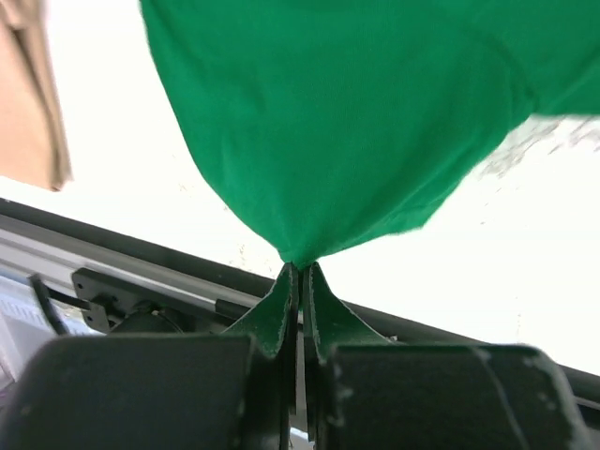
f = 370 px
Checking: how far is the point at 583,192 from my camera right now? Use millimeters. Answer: 173mm.
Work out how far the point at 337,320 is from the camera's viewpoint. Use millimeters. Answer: 88mm.
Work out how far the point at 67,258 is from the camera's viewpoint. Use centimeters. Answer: 33.1cm.
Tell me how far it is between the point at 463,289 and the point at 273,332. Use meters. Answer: 0.170m.
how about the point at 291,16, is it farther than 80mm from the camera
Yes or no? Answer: Yes.
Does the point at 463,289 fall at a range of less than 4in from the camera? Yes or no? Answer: No.
